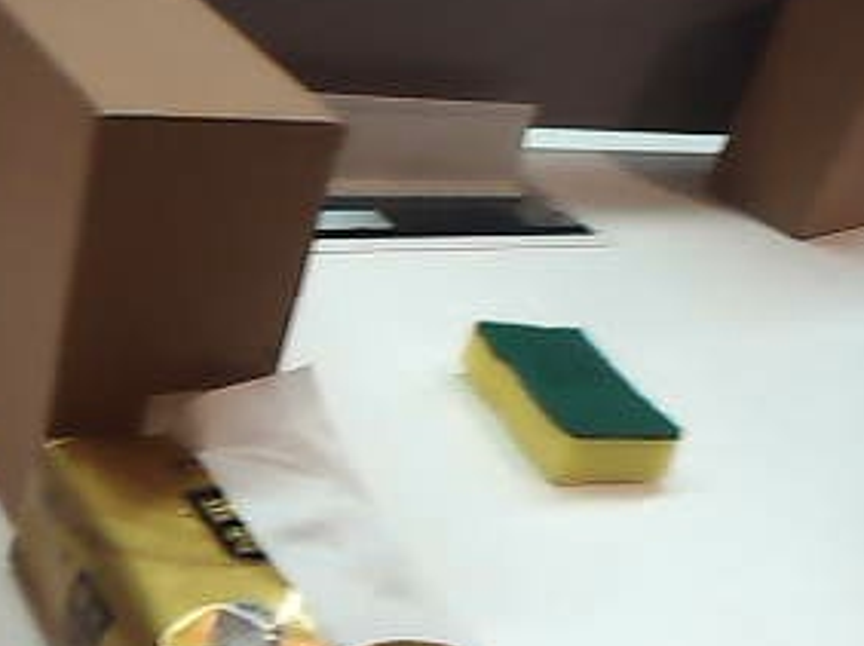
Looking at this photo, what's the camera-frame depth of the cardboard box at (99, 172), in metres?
0.436m.
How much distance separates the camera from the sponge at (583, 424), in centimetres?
65.7cm.
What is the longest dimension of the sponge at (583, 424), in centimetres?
11.8cm.
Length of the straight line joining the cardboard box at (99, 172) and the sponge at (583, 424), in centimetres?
30.4cm.
